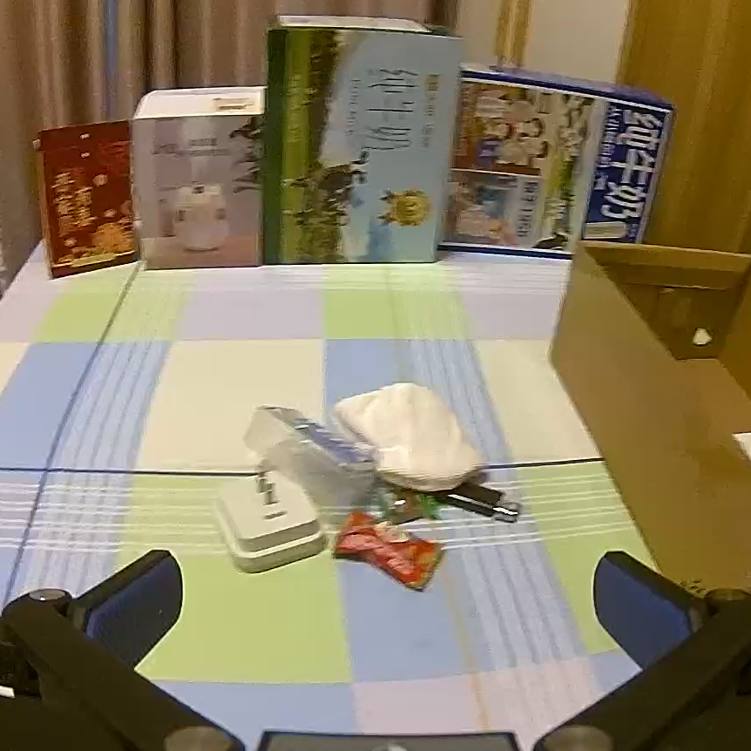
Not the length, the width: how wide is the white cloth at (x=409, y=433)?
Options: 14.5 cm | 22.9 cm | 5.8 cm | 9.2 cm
9.2 cm
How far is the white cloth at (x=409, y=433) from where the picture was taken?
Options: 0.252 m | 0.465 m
0.465 m
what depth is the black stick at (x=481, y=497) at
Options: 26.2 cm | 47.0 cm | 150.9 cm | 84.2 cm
47.0 cm
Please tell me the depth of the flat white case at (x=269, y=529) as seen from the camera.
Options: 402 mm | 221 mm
402 mm
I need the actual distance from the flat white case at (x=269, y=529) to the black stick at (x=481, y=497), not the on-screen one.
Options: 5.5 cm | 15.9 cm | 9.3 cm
15.9 cm
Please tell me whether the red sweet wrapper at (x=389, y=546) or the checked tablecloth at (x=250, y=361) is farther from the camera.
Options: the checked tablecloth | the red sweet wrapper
the checked tablecloth
